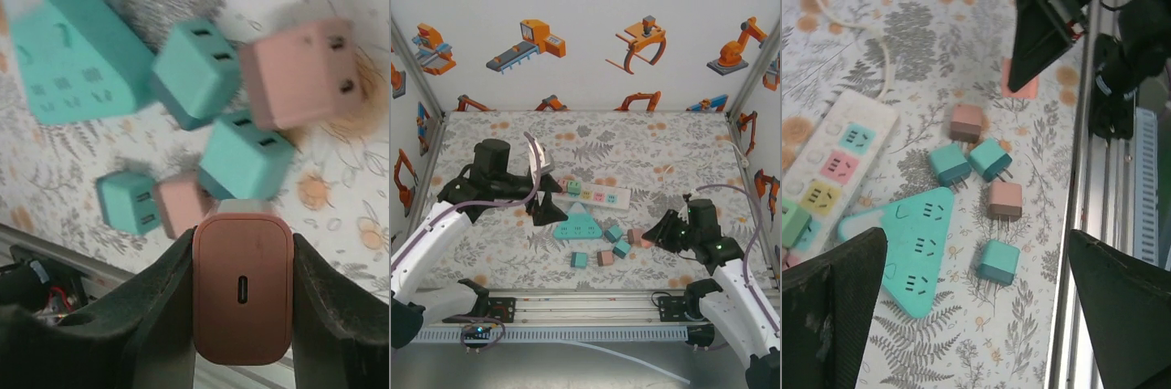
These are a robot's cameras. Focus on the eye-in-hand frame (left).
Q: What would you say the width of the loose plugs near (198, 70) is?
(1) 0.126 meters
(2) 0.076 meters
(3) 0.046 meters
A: 3
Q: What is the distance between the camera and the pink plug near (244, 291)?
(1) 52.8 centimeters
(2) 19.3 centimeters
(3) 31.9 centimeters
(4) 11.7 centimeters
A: 4
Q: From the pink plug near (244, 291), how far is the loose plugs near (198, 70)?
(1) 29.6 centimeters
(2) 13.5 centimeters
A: 2
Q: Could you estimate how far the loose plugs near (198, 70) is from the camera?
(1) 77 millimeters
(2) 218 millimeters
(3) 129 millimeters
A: 2
